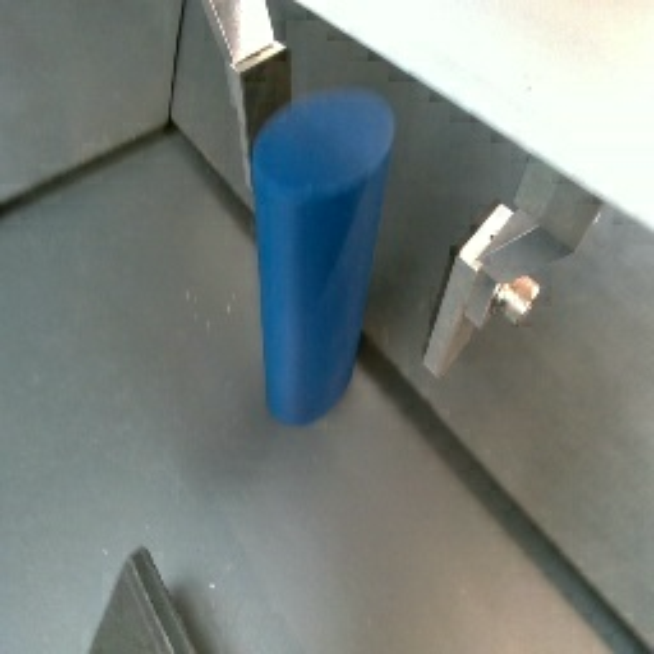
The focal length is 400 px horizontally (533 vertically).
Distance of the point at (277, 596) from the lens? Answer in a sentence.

The point at (277, 596) lies at roughly 15.4 cm from the camera.

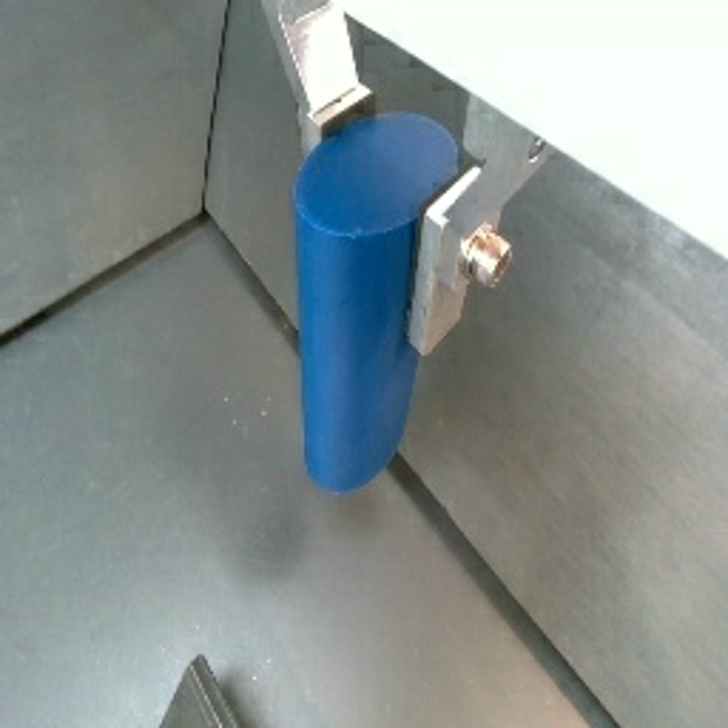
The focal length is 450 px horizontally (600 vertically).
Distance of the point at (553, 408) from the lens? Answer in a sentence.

The point at (553, 408) lies at roughly 20.8 cm from the camera.

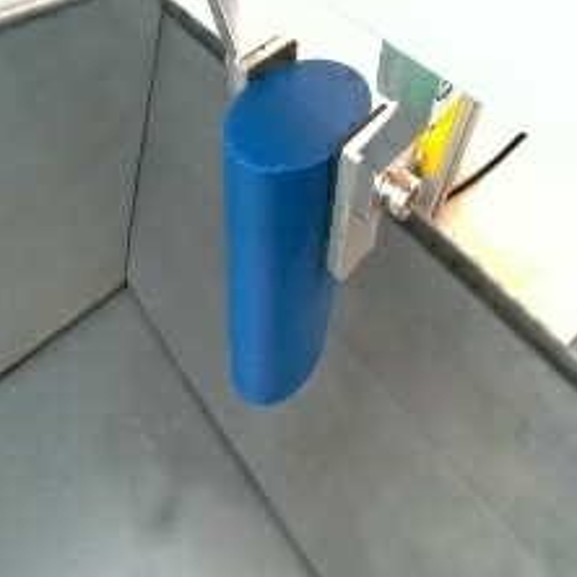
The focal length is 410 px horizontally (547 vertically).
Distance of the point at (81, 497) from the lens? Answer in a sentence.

The point at (81, 497) lies at roughly 33.8 cm from the camera.

